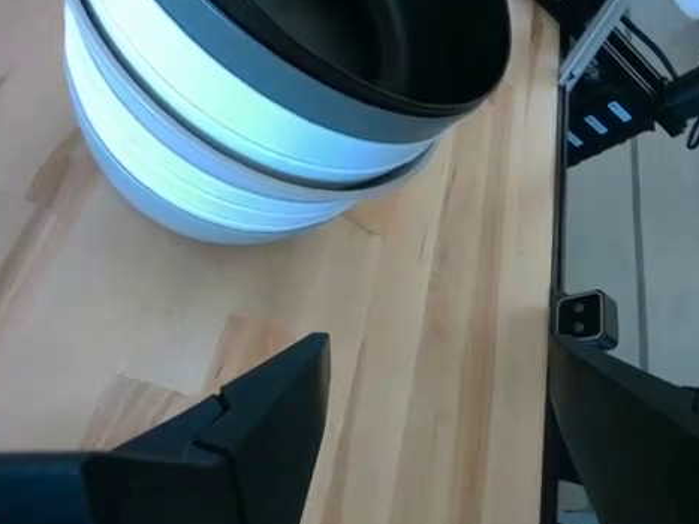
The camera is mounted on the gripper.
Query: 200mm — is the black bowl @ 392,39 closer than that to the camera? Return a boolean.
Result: false
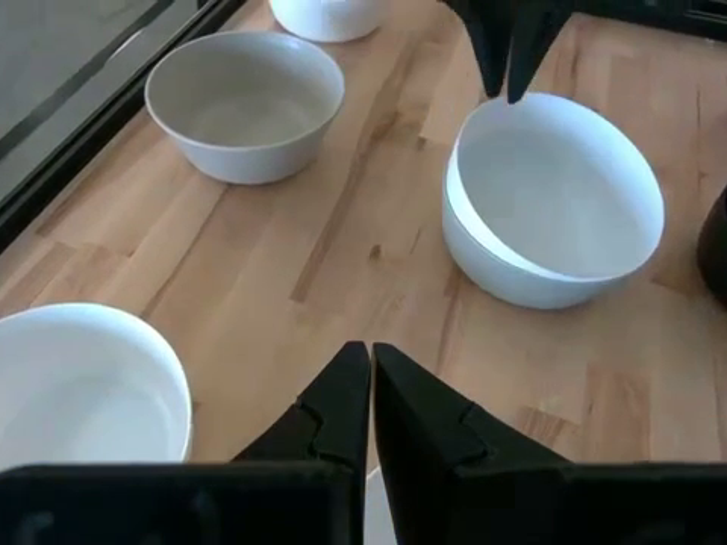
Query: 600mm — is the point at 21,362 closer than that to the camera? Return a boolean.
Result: true
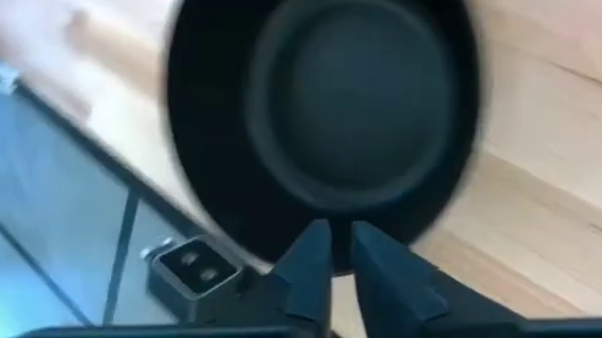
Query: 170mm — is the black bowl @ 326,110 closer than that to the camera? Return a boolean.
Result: false
